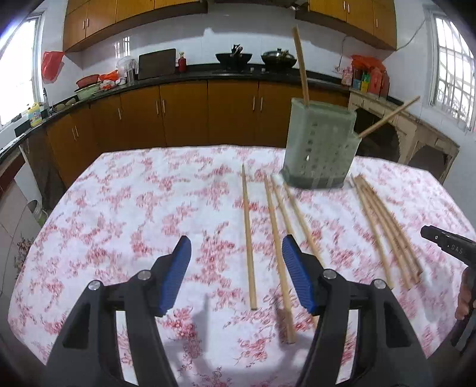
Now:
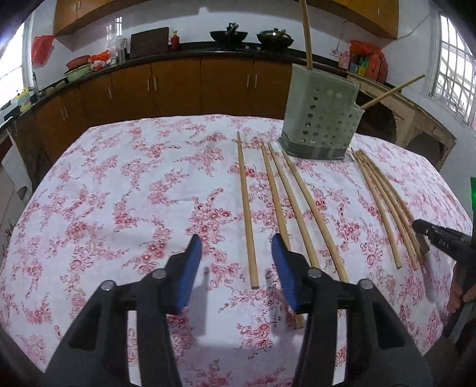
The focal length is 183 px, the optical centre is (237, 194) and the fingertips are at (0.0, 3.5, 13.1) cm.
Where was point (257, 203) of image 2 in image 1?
[258, 235]
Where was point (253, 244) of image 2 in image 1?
[254, 272]
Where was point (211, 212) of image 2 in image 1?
[218, 244]
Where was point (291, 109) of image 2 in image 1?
[291, 143]
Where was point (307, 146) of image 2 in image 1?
[306, 179]
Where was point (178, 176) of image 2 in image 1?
[188, 209]
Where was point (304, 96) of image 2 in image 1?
[302, 131]
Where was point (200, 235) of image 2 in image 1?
[208, 264]
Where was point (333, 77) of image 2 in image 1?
[329, 112]
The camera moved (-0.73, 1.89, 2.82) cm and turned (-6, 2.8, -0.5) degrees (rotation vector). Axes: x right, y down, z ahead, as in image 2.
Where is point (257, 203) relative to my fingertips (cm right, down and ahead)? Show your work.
Match in image 1: (258, 235)
Lens distortion: too large to triangulate
Depth ≈ 21.1 cm
Right of the camera = (x - centre x) · depth / focal length = (257 - 237) · 21.1 / 183 = 2.3 cm
Down from the camera = (y - centre y) · depth / focal length = (203 - 194) · 21.1 / 183 = 1.0 cm
Offset = (right, down, depth) - fingertips = (2.3, 1.0, 21.1) - (0.0, 3.5, 13.1) = (2.3, -2.5, 8.0) cm
Between the fingers? no
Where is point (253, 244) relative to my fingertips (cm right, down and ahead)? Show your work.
Match in image 1: (254, 272)
Lens distortion: small
Without the rotation = (254, 272) rotated by (6, -2.8, 0.5) degrees = (244, 250)
Disparity in x = 244 - 253 = -9 px, too small to triangulate
Depth ≈ 17.3 cm
Right of the camera = (x - centre x) · depth / focal length = (253 - 237) · 17.3 / 183 = 1.5 cm
Down from the camera = (y - centre y) · depth / focal length = (244 - 194) · 17.3 / 183 = 4.7 cm
Offset = (right, down, depth) - fingertips = (1.5, 4.7, 17.3) - (0.0, 3.5, 13.1) = (1.5, 1.2, 4.2) cm
Between the fingers? no
